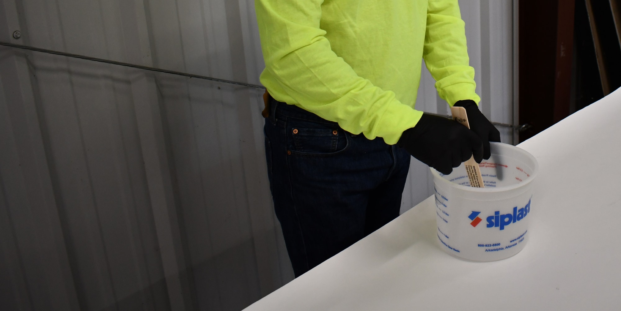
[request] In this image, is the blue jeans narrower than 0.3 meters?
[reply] No
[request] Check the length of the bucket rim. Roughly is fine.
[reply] 0.2 meters
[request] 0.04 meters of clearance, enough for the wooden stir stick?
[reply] Yes
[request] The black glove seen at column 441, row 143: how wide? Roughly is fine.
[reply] 0.1 meters
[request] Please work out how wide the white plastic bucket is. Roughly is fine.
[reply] 0.2 meters
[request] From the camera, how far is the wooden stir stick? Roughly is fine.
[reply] 1.3 meters
